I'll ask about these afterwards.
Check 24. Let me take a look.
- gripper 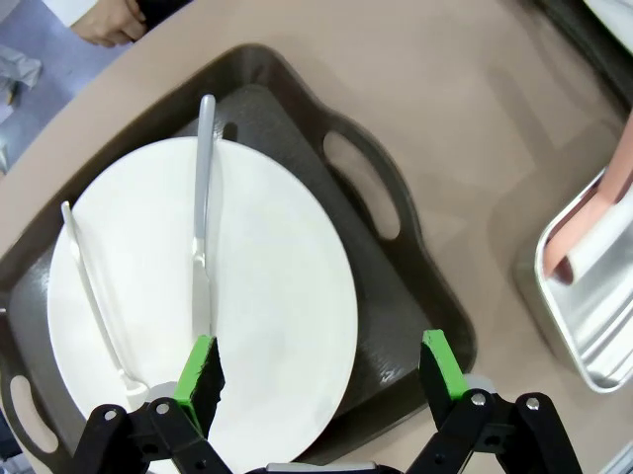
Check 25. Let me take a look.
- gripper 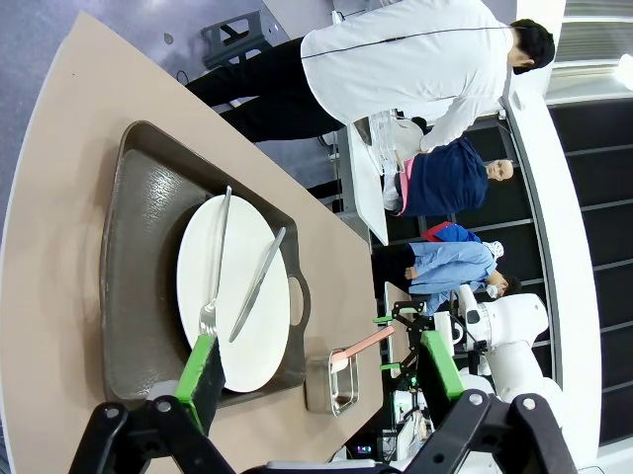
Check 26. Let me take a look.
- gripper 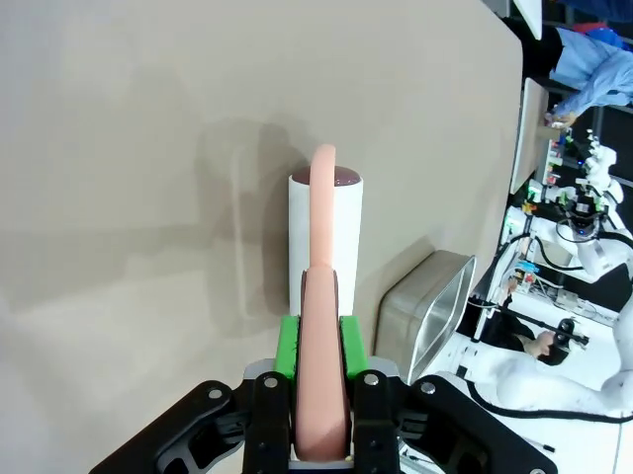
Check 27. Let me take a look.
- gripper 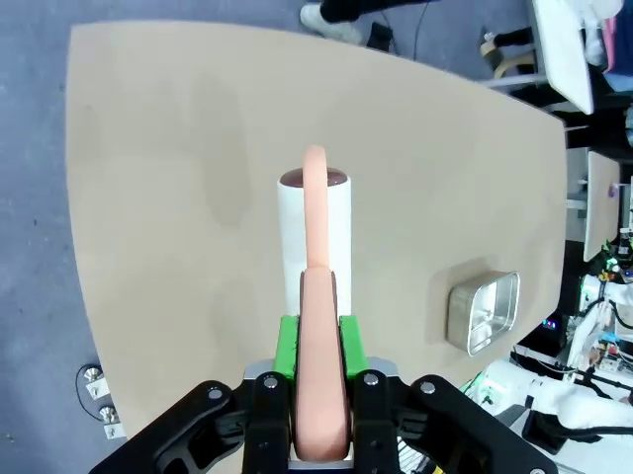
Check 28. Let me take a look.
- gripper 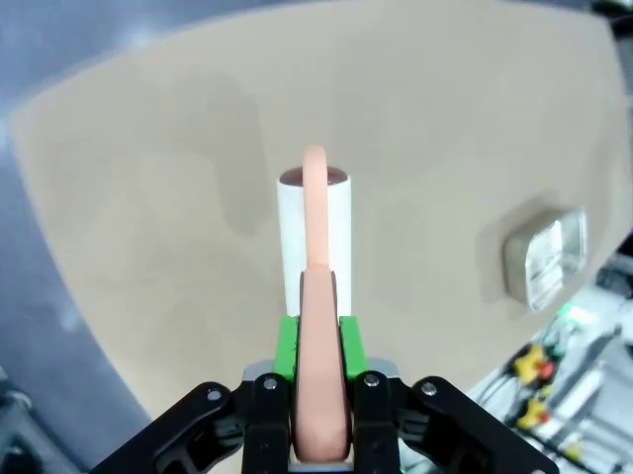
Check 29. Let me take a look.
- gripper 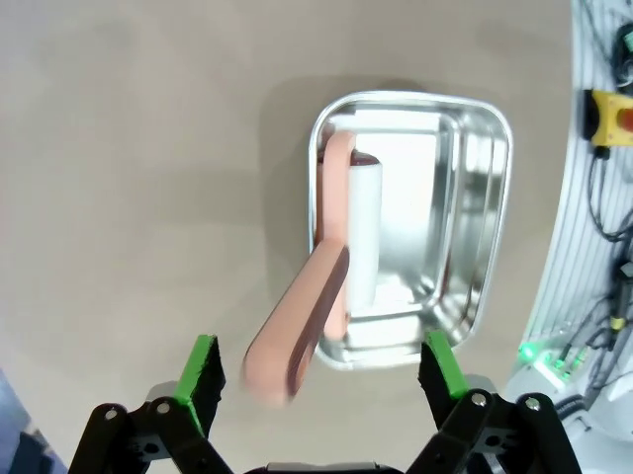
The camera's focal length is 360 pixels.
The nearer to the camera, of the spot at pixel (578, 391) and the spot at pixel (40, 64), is the spot at pixel (40, 64).
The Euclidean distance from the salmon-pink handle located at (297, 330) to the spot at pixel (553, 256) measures fifty-four centimetres.
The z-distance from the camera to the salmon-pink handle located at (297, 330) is thirteen centimetres.
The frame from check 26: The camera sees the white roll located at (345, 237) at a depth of nineteen centimetres.
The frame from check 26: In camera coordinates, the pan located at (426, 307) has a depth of thirty-four centimetres.
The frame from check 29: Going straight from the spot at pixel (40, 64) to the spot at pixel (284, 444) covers forty-three centimetres.
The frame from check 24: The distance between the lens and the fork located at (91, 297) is twenty-four centimetres.
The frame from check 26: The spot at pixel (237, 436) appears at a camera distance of ten centimetres.
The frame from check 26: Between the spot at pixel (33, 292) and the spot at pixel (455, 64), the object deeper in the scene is the spot at pixel (455, 64).
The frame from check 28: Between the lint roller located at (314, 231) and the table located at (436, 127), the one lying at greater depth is the table.
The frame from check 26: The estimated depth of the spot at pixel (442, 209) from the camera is forty-five centimetres.
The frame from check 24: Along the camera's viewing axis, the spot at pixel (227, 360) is twenty-four centimetres out.
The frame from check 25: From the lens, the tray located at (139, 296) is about thirty-two centimetres away.
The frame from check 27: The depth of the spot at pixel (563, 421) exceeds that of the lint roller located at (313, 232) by fifty-seven centimetres.
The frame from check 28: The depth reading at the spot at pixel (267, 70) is thirty-two centimetres.
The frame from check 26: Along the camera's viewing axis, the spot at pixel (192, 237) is seventeen centimetres out.
